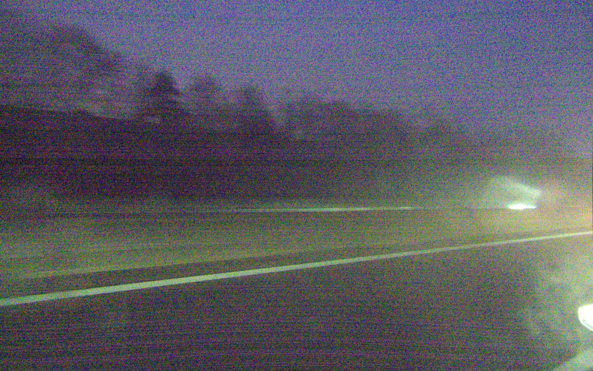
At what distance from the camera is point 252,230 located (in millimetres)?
6861

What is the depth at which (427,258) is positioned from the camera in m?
6.57

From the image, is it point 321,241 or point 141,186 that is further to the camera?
point 141,186

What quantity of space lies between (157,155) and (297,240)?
27.0 metres

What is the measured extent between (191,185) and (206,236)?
87.3ft

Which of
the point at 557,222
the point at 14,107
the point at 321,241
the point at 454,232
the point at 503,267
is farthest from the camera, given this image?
the point at 14,107

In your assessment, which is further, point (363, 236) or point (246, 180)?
point (246, 180)

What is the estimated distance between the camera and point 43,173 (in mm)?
26483

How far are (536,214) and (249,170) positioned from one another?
91.6 ft

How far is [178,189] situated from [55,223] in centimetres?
2625

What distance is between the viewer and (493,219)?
38.4 ft

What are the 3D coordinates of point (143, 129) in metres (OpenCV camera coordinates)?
(-19.72, -7.14, 38.64)

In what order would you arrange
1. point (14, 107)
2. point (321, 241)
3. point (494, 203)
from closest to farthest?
1. point (321, 241)
2. point (494, 203)
3. point (14, 107)

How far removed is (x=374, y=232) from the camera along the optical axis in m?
8.61

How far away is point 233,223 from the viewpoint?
6.68 meters

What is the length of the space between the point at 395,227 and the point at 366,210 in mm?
1190

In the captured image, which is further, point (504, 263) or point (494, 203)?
point (494, 203)

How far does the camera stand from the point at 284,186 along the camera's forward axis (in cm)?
3651

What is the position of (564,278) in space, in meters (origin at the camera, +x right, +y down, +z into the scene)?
(4.70, 1.54, 5.39)

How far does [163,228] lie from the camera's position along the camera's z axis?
595 cm

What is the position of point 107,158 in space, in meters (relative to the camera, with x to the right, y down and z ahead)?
(-17.93, -2.67, 28.56)

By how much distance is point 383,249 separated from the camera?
7300 mm

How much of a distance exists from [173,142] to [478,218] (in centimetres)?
3788
